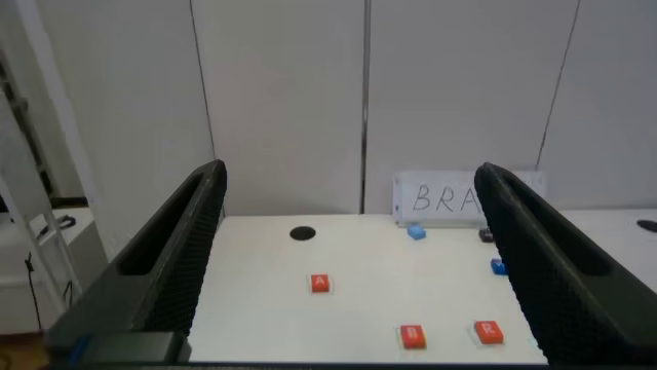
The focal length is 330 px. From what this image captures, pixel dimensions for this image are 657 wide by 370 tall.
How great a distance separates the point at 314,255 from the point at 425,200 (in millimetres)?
288

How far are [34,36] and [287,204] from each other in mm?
554

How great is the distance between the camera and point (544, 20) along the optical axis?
0.64 metres

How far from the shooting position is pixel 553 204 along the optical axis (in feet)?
2.67

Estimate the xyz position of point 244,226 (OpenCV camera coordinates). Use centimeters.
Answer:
(-18.4, 10.1, 78.9)

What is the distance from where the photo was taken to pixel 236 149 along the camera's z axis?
773mm

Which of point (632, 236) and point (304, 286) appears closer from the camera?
point (304, 286)

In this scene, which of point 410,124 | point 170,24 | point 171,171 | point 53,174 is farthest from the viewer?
point 53,174

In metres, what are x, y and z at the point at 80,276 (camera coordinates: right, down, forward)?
(-0.920, 0.354, 1.249)

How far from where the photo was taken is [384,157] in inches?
30.08

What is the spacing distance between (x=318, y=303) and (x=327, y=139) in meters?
0.36

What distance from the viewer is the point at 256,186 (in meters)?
0.81

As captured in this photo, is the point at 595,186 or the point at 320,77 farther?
the point at 595,186

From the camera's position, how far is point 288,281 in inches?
24.12

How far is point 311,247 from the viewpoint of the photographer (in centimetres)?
70.5

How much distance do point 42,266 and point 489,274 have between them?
4.499ft

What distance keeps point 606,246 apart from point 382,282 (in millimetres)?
492

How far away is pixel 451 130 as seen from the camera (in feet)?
2.42

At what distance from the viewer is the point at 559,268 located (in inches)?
3.25

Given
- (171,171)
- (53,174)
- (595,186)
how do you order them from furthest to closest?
(53,174) > (595,186) > (171,171)

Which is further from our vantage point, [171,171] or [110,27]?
[171,171]

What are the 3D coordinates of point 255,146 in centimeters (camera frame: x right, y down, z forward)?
(-15.5, -8.6, 76.8)

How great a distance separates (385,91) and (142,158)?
1.623ft
